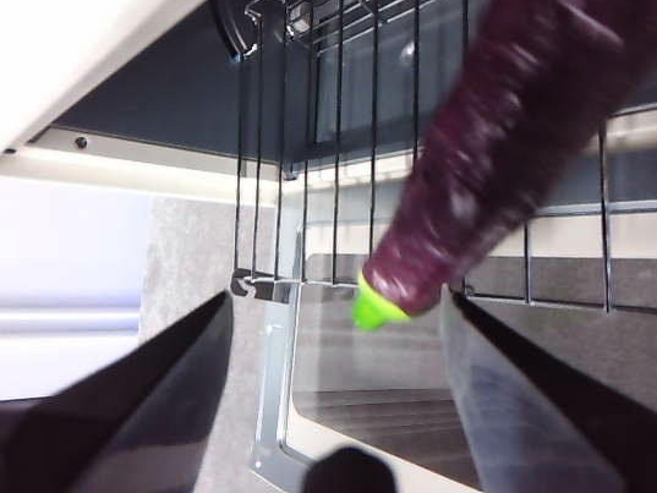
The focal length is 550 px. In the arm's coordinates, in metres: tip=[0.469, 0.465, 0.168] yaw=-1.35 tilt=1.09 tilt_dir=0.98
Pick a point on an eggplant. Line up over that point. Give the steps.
Eggplant: at (529, 113)
Where the gripper would land: (622, 339)
Offset right in the picture ≈ 0.041 m, after correcting for the viewing angle (in raw pixels, the point is left of the landing spot)
Offset up in the picture ≈ 0.044 m
Picture right, in the arm's axes = (cos(yaw), sin(yaw)) = (cos(-1.35), sin(-1.35)) = (0.219, -0.976)
Picture up, in the arm's axes = (-sin(yaw), cos(yaw)) = (0.976, 0.219)
Move = offset right · picture right + offset up · picture up = 0.041 · (0.219, -0.976) + 0.044 · (0.976, 0.219) = (0.052, -0.030) m
New position = tip + move = (0.469, 0.465) + (0.052, -0.030) = (0.521, 0.435) m
Distance to move = √(0.052² + (-0.030)²) = 0.060 m
Lined up before the move (within 0.02 m)? 0.060 ≥ 0.02, so no
